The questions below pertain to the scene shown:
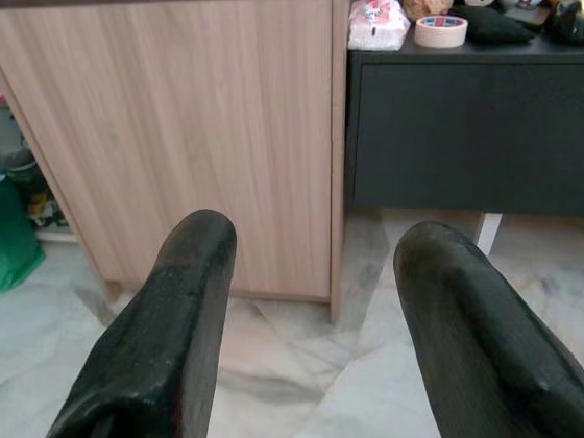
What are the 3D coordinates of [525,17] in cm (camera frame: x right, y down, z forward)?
(45.3, -39.3, 82.8)

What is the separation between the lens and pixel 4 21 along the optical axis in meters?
0.627

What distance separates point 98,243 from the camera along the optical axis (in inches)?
36.24

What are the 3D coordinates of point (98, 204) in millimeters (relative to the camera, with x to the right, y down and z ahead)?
(-394, -28, 848)

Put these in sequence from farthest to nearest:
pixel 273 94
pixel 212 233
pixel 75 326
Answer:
pixel 75 326
pixel 273 94
pixel 212 233

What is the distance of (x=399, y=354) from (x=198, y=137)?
620mm

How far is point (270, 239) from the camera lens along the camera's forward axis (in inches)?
33.18

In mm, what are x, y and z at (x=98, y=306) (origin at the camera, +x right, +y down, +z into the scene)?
(-491, 221, 1051)

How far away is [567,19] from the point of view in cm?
75.0

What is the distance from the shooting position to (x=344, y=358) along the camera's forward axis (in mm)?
917

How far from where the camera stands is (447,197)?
3.024 ft

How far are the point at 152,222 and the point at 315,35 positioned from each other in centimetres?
49.5

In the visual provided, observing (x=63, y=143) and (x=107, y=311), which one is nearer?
(x=63, y=143)

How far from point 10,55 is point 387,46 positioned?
62.4 centimetres

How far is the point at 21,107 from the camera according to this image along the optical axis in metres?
0.725

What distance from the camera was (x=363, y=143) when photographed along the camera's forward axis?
865 millimetres

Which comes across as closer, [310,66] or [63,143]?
[310,66]

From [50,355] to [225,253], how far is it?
104.6cm

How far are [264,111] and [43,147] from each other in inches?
17.12

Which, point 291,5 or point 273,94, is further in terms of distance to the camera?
point 273,94

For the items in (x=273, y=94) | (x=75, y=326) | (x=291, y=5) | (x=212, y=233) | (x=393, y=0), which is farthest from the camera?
(x=75, y=326)

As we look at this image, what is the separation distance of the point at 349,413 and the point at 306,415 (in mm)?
86

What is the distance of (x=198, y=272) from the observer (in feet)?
0.244
